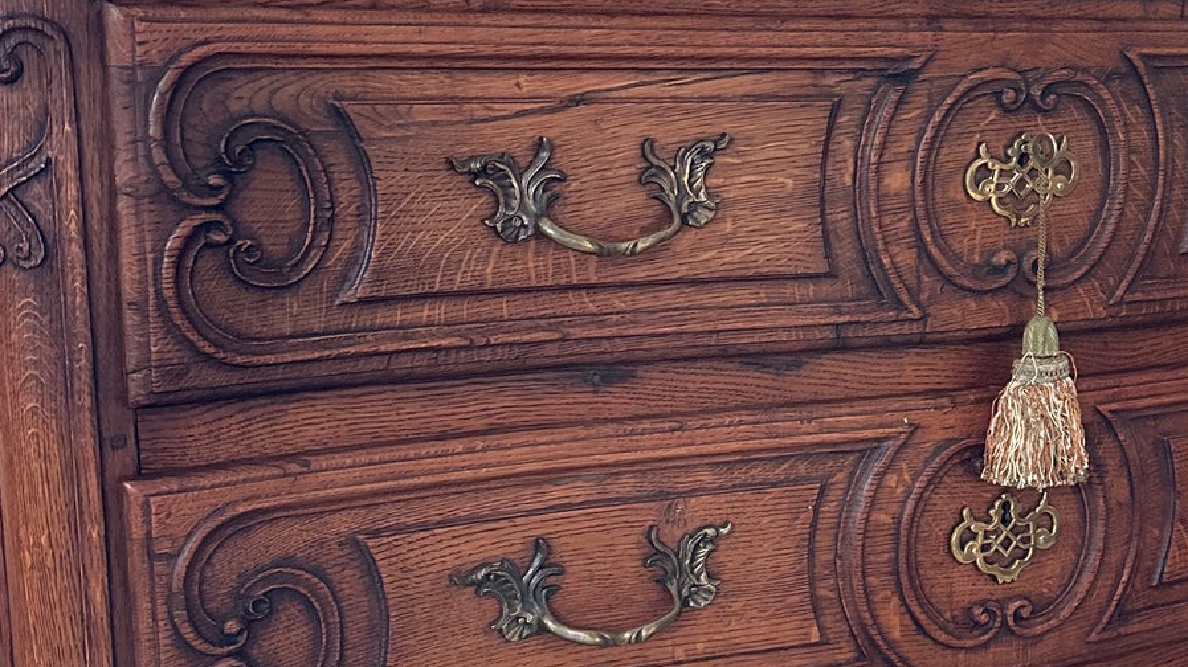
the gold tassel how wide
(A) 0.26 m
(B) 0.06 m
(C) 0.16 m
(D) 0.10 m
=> B
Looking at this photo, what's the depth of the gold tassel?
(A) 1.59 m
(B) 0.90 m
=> A
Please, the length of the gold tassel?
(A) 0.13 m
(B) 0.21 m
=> B
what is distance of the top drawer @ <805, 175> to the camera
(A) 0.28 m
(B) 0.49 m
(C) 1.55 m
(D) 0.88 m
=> C
